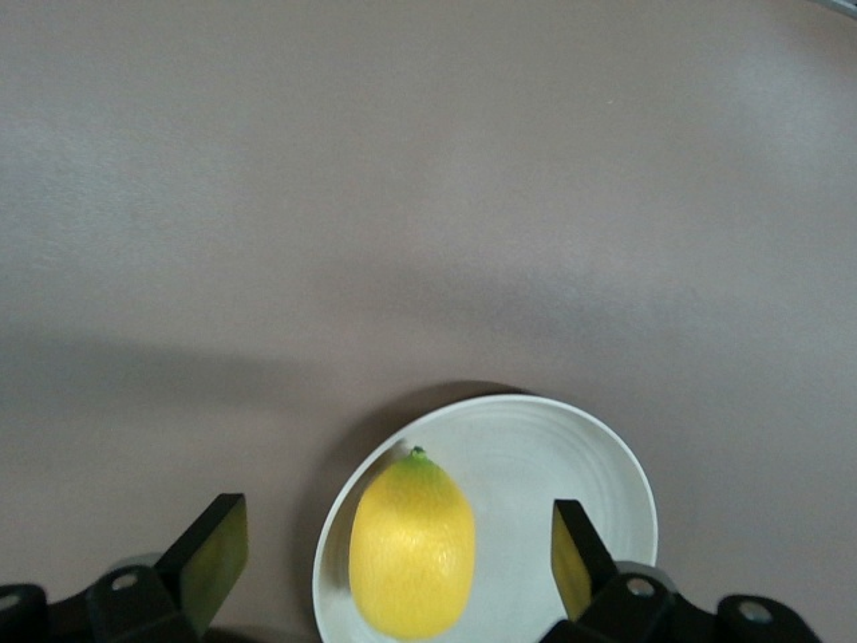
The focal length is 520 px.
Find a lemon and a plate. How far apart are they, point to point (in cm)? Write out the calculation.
Lemon: pixel (413, 545), depth: about 23.2 cm
Plate: pixel (563, 456), depth: about 29.7 cm
Difference in the image plane: about 8.7 cm
Depth difference = 29.7 - 23.2 = 6.5 cm
Total distance = sqrt(difference in the image plane^2 + depth difference^2) = sqrt(8.7^2 + 6.5^2) = 10.9 cm
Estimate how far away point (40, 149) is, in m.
0.230
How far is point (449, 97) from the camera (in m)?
0.264
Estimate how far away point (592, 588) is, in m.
0.114
